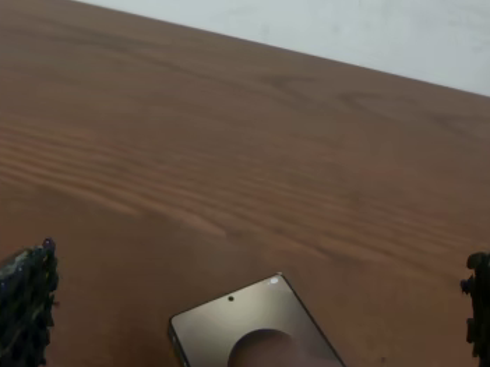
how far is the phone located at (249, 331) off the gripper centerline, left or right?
Left: 1.3 cm
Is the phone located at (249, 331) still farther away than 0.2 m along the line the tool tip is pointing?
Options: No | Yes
No
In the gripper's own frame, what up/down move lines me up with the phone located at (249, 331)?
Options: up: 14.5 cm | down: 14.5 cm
down: 14.5 cm
